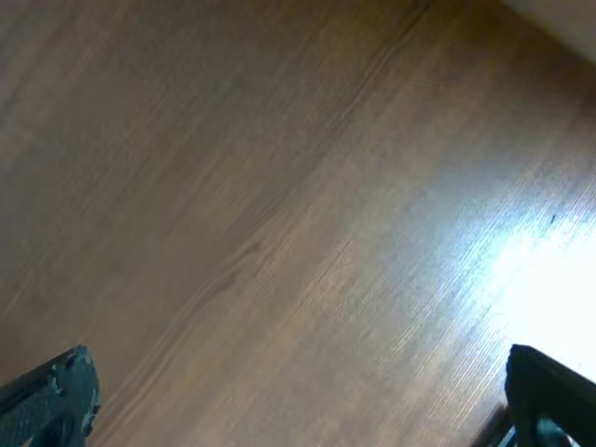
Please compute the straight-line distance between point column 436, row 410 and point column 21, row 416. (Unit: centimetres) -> approx 44.1 cm
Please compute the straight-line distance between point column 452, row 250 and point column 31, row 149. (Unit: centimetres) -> approx 47.7 cm
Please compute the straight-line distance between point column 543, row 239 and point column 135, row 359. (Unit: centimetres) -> approx 45.8 cm
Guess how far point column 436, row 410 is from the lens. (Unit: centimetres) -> Roughly 42.9 cm from the viewpoint.
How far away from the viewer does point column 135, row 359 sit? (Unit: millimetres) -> Point column 135, row 359 sits about 432 mm away.
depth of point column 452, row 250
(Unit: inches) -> Around 17.1 in.
